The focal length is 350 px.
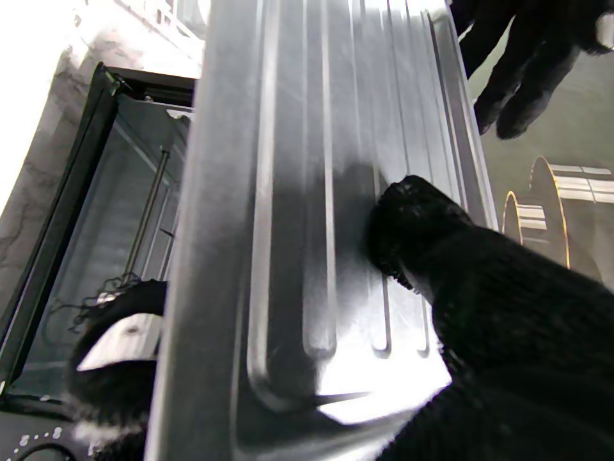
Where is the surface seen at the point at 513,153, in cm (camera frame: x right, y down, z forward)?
(46.9, -17.3, 76.1)

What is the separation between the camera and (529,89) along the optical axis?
8.15 inches

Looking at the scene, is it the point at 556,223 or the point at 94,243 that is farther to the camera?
the point at 556,223

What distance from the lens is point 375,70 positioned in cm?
14.4

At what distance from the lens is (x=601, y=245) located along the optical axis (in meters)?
0.642

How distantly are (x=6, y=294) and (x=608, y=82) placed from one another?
1.217m

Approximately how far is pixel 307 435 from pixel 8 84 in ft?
0.966

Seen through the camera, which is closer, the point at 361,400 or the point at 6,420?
the point at 361,400

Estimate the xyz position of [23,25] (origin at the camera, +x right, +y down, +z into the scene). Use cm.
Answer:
(-19.0, -13.8, 24.7)

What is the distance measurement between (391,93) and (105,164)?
0.285m

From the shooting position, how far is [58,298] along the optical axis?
0.926 ft

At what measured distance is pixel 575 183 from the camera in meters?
0.709

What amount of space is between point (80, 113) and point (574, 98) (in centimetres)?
102.0

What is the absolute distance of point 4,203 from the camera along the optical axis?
253 millimetres

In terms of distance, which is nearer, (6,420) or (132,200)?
(6,420)

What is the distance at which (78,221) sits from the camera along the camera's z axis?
0.954 ft

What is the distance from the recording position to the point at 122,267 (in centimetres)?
38.4
